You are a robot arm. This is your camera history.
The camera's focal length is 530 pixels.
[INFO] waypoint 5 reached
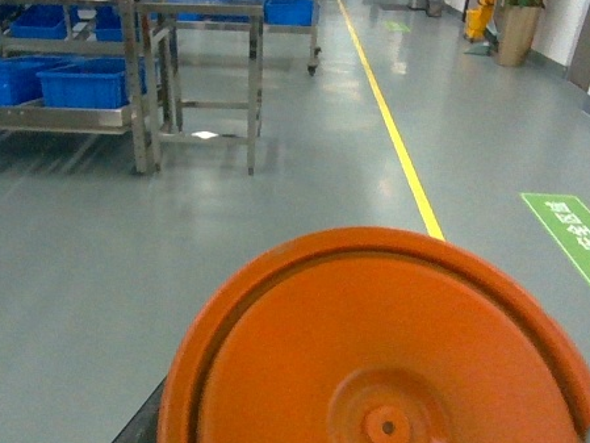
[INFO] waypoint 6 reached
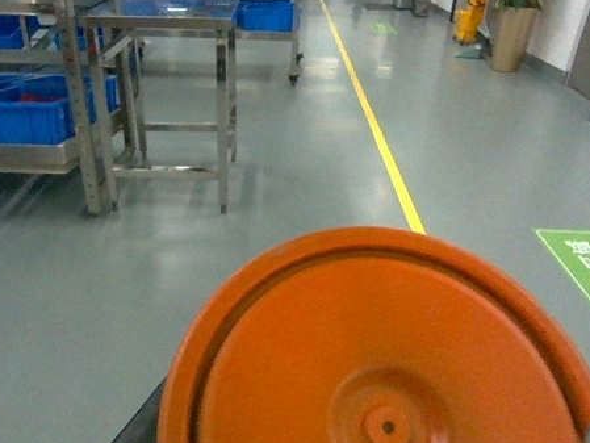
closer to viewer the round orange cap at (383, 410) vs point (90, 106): the round orange cap at (383, 410)
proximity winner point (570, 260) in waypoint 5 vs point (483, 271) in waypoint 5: point (483, 271) in waypoint 5
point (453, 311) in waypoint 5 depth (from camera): 7cm
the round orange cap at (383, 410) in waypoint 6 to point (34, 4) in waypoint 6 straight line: 191cm
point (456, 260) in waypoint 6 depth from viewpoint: 7cm
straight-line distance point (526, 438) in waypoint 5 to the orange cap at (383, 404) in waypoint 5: 2cm
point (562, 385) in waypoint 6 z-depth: 7cm
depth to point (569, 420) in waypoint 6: 7cm
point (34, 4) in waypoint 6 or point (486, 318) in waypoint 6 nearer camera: point (486, 318) in waypoint 6
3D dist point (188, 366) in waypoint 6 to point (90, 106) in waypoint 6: 235cm
